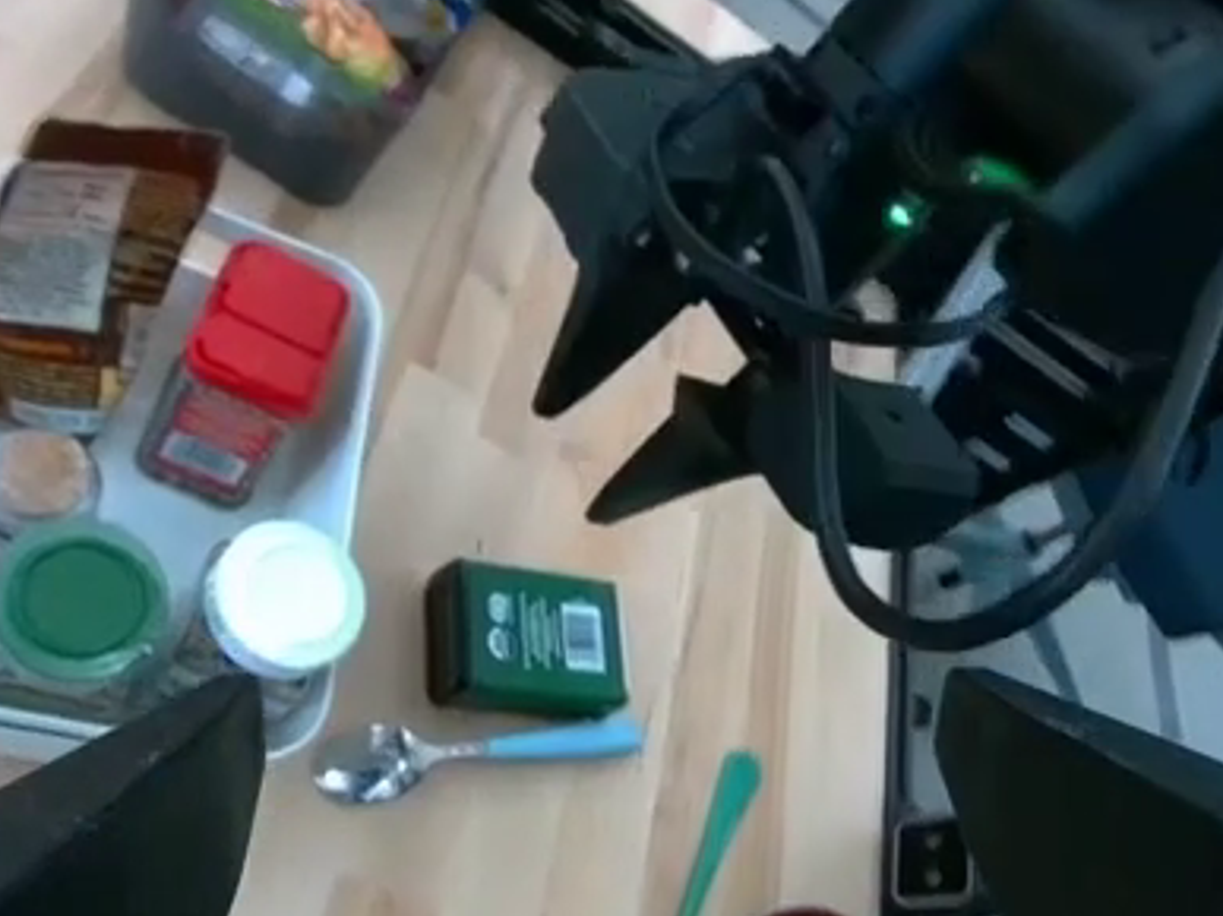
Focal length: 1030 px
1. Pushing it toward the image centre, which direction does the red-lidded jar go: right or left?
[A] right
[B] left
[A] right
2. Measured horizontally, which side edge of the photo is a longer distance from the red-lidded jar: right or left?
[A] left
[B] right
[B] right
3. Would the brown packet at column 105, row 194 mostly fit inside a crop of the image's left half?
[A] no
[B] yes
[B] yes
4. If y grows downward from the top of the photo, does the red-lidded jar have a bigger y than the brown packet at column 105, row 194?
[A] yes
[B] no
[A] yes
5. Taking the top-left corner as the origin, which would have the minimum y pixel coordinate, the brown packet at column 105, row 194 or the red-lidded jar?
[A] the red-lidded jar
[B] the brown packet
[B] the brown packet
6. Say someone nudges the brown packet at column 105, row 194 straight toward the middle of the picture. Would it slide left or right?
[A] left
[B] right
[B] right
